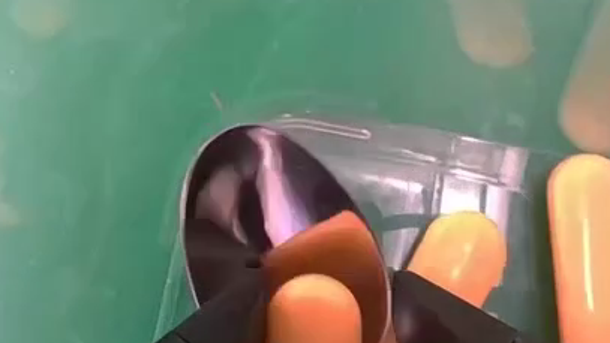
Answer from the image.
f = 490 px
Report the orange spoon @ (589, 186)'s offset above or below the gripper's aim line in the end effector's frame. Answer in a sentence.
The gripper's vertical error to the orange spoon @ (589, 186), expressed in its own frame, is 2.2 centimeters up.
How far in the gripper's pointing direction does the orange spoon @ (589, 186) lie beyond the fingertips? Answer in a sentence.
The fingertips would draw even with the orange spoon @ (589, 186) after a forward move of 0.8 centimeters.
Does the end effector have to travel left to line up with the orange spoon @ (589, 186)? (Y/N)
N
